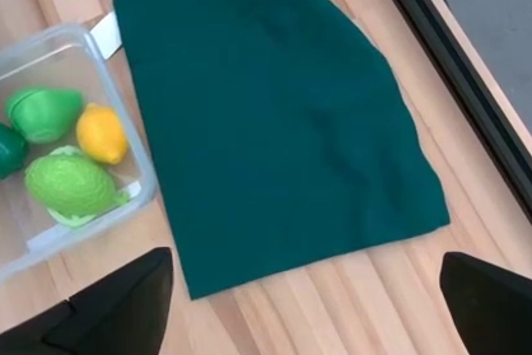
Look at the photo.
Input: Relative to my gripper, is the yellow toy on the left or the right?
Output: left
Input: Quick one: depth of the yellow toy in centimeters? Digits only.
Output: 34
